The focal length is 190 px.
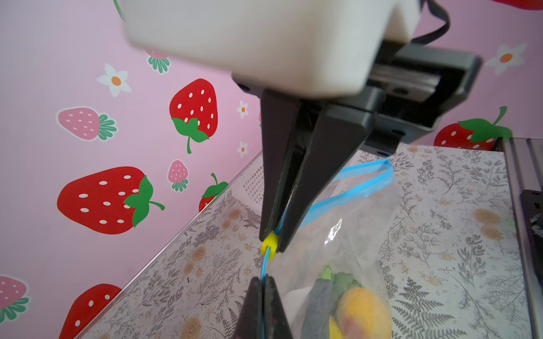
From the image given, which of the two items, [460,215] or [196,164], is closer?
[460,215]

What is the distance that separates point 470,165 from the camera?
0.50m

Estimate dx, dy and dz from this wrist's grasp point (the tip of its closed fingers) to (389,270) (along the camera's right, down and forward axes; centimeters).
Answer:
(25.0, 12.0, 28.0)

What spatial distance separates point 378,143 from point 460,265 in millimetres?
415

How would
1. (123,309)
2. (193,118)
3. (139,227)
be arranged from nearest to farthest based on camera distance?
(123,309), (139,227), (193,118)

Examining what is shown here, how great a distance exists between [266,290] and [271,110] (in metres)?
0.08

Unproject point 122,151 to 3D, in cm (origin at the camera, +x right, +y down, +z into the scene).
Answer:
(-36.1, -6.4, 48.5)

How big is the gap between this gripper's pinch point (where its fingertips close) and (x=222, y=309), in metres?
0.39

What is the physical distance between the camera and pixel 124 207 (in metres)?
0.51

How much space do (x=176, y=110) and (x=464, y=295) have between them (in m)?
0.75

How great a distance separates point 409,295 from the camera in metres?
0.34

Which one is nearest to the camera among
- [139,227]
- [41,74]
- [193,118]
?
[41,74]

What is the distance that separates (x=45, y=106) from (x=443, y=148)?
3.241ft

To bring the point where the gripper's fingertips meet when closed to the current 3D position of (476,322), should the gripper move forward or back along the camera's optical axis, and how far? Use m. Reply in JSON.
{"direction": "forward", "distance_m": 0.197}

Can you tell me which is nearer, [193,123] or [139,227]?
[139,227]

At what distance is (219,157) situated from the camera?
0.72 metres

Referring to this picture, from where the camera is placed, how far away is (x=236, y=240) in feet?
1.74

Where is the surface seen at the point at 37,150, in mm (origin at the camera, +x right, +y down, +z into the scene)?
(-450, -53, 377)

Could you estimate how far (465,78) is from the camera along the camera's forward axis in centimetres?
6.6

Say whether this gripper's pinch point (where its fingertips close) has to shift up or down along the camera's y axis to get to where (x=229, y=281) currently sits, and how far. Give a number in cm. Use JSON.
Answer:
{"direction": "down", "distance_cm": 17.8}

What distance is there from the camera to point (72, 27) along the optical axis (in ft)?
1.25

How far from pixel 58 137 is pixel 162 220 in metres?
0.30

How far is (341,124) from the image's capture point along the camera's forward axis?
0.08 m

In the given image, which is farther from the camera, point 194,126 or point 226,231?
point 194,126

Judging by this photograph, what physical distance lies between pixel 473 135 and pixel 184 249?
0.91 m

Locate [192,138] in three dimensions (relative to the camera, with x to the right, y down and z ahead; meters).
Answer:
(-0.232, -0.122, 0.624)

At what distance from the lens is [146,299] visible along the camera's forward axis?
474 mm
